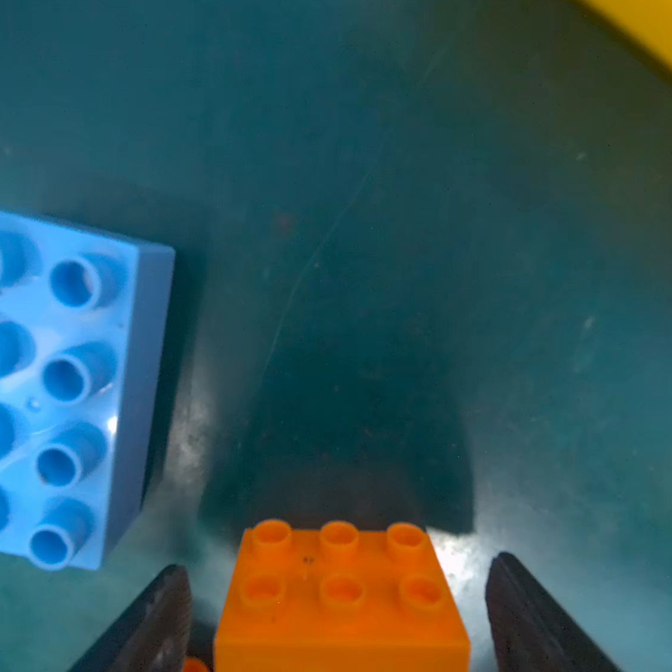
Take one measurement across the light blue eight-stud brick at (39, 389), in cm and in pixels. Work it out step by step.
Actual size ≈ 6.5 cm
Edges: (17, 554), (63, 225)
Size in pixels = sqrt((63 - 17)^2 + (554 - 225)^2) = 332 px
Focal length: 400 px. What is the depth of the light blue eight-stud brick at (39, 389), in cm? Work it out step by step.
Depth = focal length * actual size / size in pixels = 400 * 6.5 / 332 = 7.8 cm
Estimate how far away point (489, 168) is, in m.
0.09
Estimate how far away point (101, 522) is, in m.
0.08
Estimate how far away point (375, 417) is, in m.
0.10
